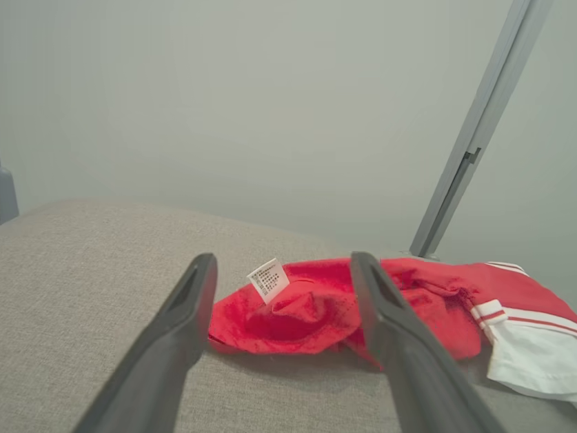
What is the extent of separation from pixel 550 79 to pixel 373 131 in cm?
34.6

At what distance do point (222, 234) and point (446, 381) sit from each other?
1.252ft

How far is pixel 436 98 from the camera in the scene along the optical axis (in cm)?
66.6

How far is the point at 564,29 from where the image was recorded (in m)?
0.608

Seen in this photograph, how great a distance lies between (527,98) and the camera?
0.659 metres

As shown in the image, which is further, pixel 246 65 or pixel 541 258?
pixel 541 258

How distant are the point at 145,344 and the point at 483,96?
30.18 inches

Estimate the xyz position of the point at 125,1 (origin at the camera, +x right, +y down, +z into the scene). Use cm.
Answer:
(-29.7, -39.1, 62.9)

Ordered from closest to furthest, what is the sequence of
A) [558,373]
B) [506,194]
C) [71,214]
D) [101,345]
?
[101,345], [558,373], [71,214], [506,194]

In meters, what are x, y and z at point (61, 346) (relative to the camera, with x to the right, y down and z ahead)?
(-0.158, 0.090, 0.227)

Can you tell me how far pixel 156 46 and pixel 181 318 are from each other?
0.713 metres

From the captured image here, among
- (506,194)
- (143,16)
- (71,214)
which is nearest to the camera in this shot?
(71,214)

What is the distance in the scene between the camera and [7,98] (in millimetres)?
709

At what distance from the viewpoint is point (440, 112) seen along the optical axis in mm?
675

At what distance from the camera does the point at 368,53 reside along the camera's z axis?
64.2cm

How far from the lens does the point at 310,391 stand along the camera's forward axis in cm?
22.9

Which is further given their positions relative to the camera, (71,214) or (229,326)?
(71,214)

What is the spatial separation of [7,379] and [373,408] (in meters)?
0.238

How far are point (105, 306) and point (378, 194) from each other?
1.976ft

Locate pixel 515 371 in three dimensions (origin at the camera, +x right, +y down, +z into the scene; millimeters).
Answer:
(181, 124, 256)

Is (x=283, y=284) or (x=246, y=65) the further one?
(x=246, y=65)

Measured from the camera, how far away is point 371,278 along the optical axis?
90 millimetres

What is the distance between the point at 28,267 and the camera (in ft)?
0.988
